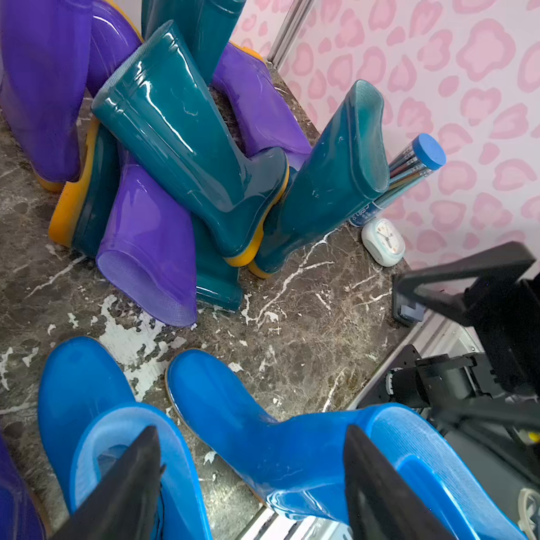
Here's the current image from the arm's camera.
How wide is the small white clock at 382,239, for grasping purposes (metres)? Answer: roughly 0.103 m
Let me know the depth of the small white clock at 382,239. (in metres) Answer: roughly 0.671 m
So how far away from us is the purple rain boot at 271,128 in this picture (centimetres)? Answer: roughly 58.5 cm
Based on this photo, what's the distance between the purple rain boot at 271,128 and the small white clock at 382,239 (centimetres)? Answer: roughly 33.0 cm
